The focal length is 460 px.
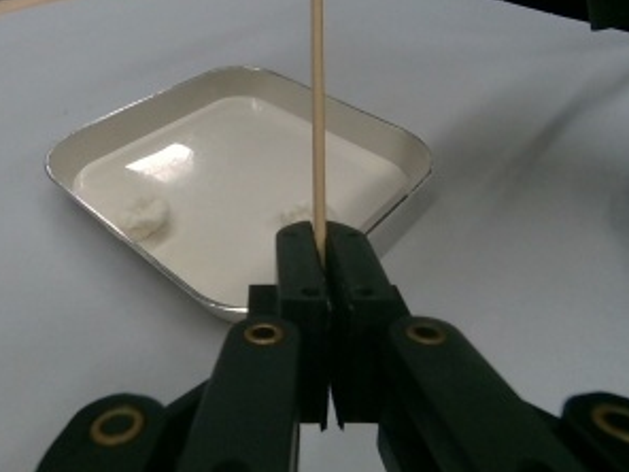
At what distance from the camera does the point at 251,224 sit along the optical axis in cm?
21.3

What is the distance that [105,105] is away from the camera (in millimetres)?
277

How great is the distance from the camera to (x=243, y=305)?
180 mm

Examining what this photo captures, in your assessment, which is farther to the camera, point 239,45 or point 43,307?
point 239,45

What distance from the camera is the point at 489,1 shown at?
48.5 cm

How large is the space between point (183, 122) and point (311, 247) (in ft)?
0.653

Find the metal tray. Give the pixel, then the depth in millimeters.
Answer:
(81, 152), 224 millimeters

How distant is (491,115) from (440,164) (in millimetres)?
74

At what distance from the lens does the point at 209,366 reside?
0.162 meters

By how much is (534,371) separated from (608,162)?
168 millimetres

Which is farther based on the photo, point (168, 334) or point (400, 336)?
point (168, 334)

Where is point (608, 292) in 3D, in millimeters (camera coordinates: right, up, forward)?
(126, -24, 211)

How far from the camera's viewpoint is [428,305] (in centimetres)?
19.5

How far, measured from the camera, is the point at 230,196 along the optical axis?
0.225 metres

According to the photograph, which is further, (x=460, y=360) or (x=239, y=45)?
(x=239, y=45)

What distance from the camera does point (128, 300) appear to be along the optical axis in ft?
0.580

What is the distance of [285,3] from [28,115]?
0.271 metres

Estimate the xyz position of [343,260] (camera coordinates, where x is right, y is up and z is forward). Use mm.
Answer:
(5, -5, 91)
